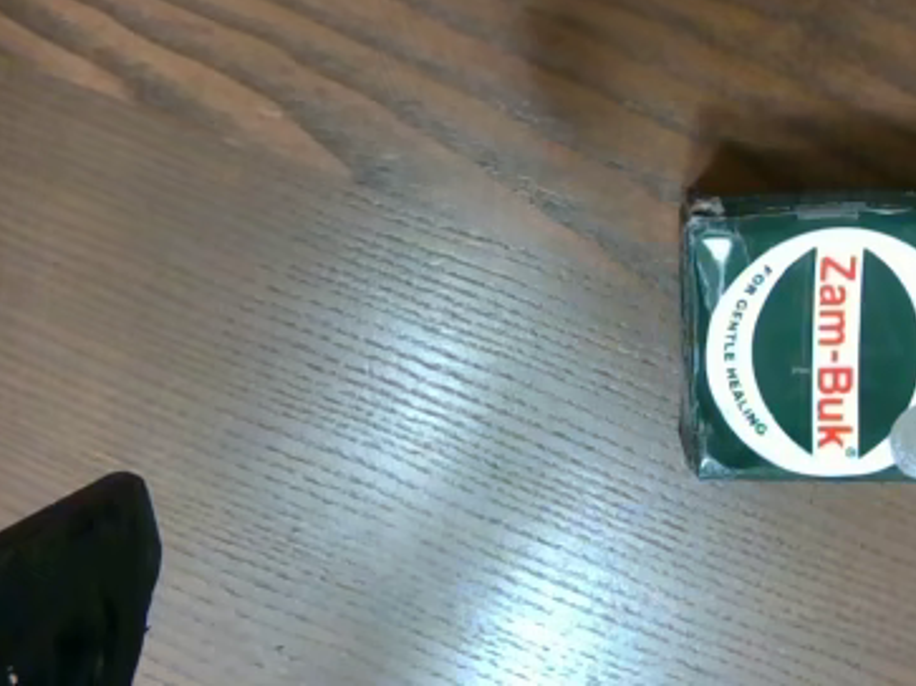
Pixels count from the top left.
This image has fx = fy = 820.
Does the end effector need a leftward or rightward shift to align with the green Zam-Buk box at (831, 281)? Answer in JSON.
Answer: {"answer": "right"}
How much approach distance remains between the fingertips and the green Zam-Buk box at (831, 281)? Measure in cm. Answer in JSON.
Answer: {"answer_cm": 8.0}
